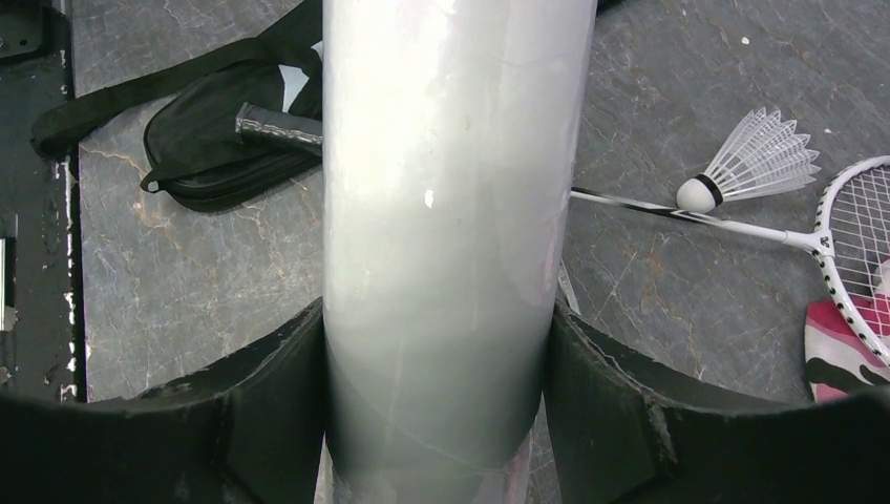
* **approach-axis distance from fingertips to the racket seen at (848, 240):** 0.129 meters
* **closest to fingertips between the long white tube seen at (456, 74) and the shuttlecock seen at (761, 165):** the long white tube
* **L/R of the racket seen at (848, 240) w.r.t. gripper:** right
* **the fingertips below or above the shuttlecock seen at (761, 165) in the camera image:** below
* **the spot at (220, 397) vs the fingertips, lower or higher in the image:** lower
